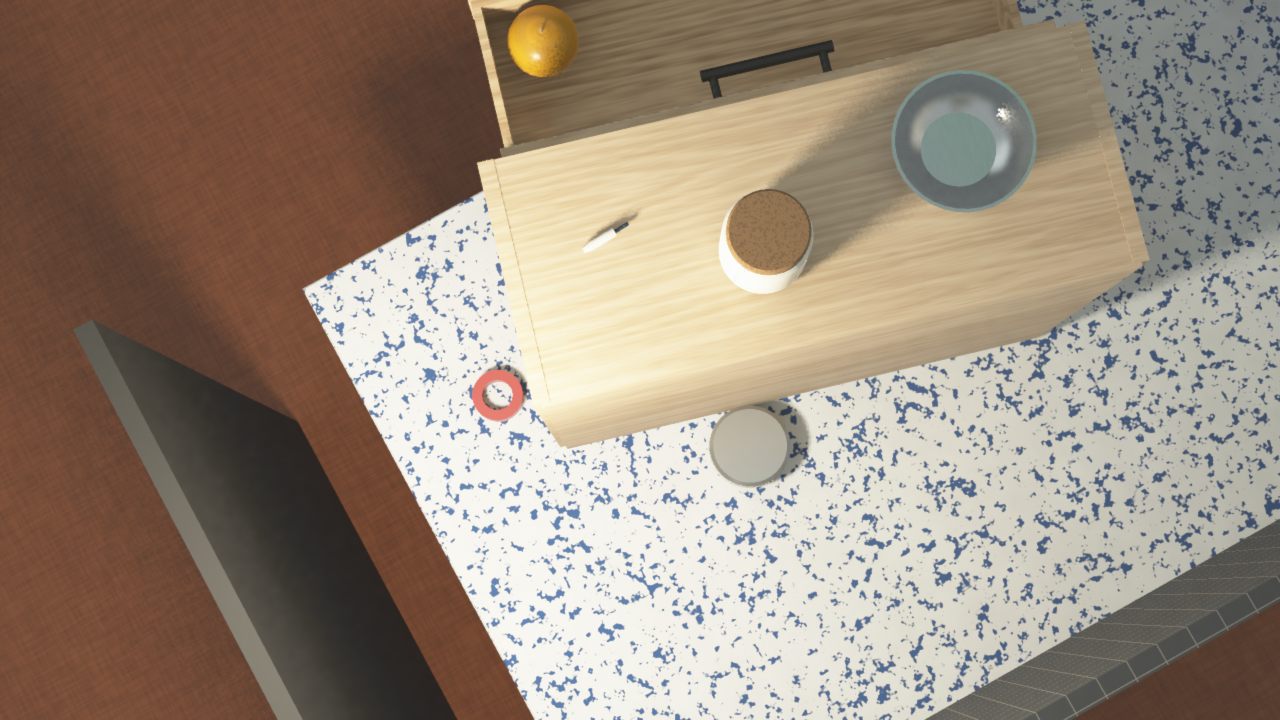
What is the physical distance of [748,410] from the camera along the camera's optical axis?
6.960 feet

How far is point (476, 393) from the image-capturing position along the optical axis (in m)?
2.142

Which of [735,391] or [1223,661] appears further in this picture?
[1223,661]

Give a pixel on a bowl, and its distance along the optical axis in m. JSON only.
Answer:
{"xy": [964, 141], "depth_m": 1.713}

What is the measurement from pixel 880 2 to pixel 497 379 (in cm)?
56.8

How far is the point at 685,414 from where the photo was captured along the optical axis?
6.810 ft

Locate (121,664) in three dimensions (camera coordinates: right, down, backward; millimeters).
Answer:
(-753, 442, -2949)

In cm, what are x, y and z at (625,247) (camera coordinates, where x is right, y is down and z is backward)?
(-1.2, -9.5, -170.9)

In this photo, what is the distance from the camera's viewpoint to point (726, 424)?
83.46 inches

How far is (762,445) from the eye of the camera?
2.117 metres

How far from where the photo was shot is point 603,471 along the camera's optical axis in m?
2.150

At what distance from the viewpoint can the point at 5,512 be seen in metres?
2.976

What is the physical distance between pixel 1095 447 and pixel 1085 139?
1.723 feet

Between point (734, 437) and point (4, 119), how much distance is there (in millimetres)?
1470

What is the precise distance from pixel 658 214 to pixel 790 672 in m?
0.626

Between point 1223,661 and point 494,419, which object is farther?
point 1223,661

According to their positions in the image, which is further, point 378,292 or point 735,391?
point 378,292

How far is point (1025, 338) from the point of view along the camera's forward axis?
2138 millimetres

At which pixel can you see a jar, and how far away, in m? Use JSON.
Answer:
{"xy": [765, 241], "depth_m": 1.611}
